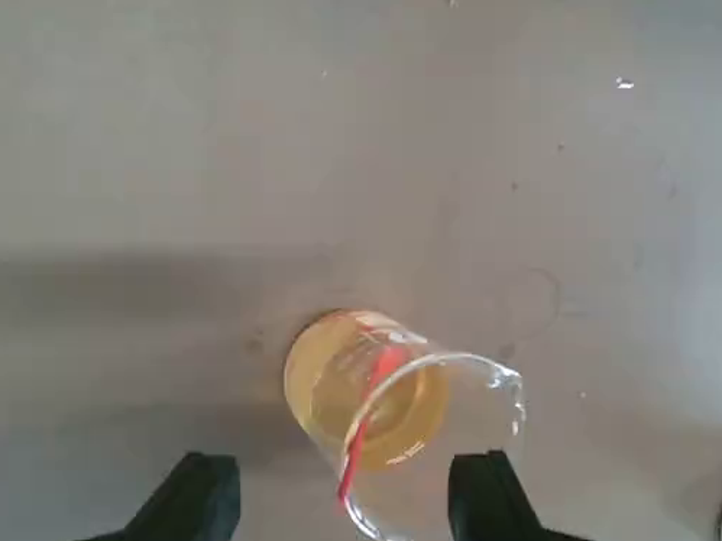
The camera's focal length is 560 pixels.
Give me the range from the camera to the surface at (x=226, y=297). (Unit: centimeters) Around 26.1 centimeters.
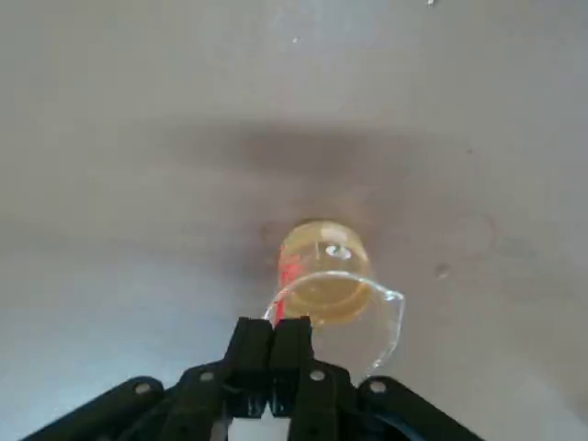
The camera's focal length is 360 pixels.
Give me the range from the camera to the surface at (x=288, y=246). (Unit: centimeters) Around 26.0 centimeters.
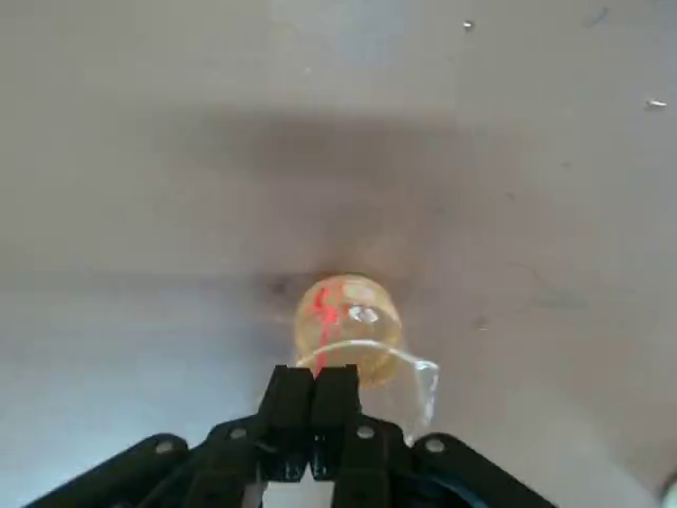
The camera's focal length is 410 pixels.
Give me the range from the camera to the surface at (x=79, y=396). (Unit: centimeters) Around 31.3 centimeters.
